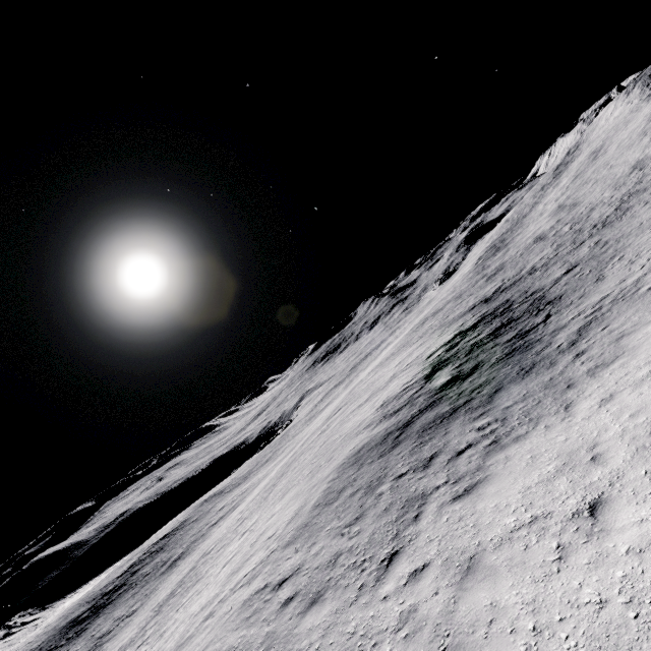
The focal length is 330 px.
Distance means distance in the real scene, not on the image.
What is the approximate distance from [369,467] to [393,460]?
49.8 inches

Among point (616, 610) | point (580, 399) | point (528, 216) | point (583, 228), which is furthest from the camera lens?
point (528, 216)

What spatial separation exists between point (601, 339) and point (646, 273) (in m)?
6.13

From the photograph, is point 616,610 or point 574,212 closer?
point 616,610

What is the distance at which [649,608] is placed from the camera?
3.35 meters

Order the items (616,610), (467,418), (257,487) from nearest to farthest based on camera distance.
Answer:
(616,610), (467,418), (257,487)

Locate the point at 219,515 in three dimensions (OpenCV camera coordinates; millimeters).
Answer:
(-15389, 27465, 47125)

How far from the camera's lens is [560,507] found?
5.48 m

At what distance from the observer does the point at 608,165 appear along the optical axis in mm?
49094

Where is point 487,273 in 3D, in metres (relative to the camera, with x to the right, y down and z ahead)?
(24.78, -8.00, 49.72)

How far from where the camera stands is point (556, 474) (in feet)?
20.7

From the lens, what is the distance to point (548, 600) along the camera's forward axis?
4152 millimetres

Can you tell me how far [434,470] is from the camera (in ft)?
31.9

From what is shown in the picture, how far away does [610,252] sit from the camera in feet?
66.4

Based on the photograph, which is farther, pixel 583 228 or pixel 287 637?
pixel 583 228

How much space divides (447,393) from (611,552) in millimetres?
11548

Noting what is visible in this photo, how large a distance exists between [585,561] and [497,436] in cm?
526

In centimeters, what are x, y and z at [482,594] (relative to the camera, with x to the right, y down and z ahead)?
(236, 404, 489)

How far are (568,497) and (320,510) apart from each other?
8.95 m

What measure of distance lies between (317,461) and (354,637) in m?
15.0

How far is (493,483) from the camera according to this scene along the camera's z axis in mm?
7383

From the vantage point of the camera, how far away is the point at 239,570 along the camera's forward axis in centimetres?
1386

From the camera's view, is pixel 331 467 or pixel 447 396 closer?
pixel 447 396
